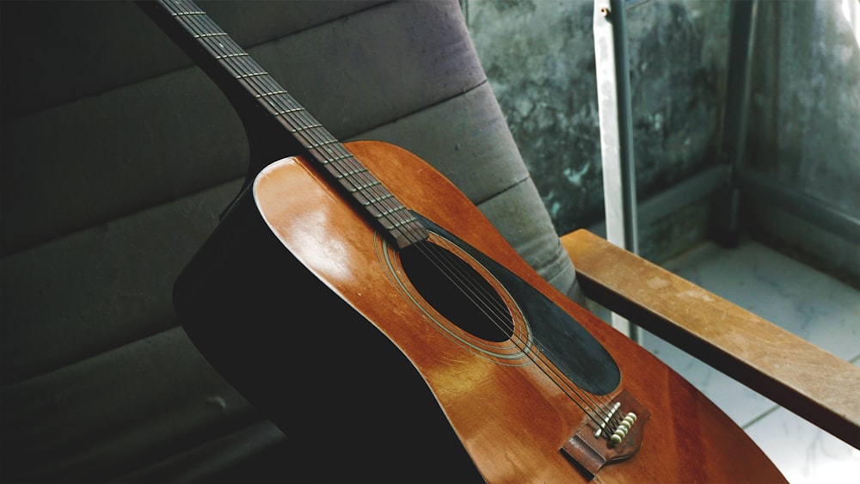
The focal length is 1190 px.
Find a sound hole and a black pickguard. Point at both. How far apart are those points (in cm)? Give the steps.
Sound hole: at (457, 291), depth ~ 85.3 cm
Black pickguard: at (551, 327), depth ~ 88.3 cm
Gap across the image ~ 7.6 cm
Depth gap = 88.3 - 85.3 = 3.0 cm
Straight-line distance = sqrt(gap across the image**2 + depth gap**2) = sqrt(7.6**2 + 3.0**2) = 8.2 cm
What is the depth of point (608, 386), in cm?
86.7
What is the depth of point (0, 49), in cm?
90.5
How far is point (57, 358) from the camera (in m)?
0.93
